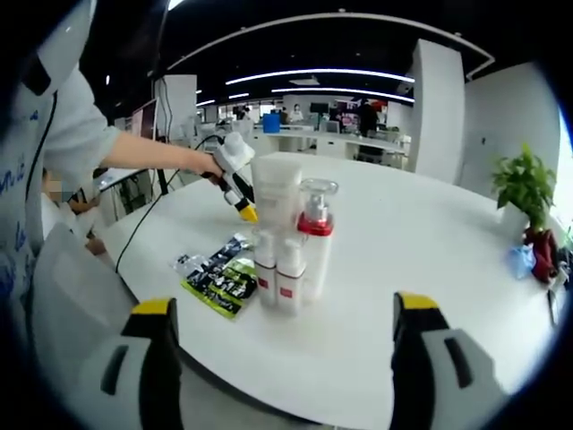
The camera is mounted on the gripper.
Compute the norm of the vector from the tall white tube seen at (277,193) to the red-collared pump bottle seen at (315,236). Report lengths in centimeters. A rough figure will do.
6 centimeters.
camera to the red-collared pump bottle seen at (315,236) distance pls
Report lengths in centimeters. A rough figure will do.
19 centimeters.
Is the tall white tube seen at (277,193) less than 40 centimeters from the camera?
Yes.
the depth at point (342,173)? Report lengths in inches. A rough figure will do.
32 inches.
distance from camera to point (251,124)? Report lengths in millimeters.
2948 millimeters.
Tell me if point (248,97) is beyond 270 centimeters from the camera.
Yes.
